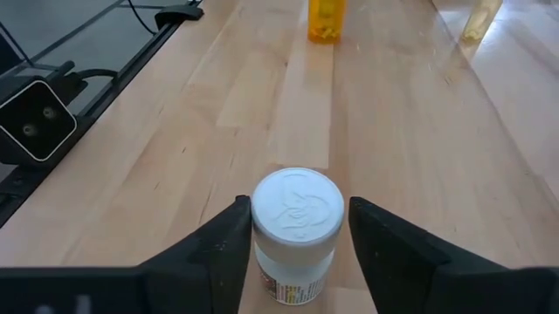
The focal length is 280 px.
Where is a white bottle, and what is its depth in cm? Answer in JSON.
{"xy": [297, 228], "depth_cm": 8.8}
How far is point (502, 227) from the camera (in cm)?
16.6
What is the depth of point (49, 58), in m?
1.947
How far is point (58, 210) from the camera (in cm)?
17.9
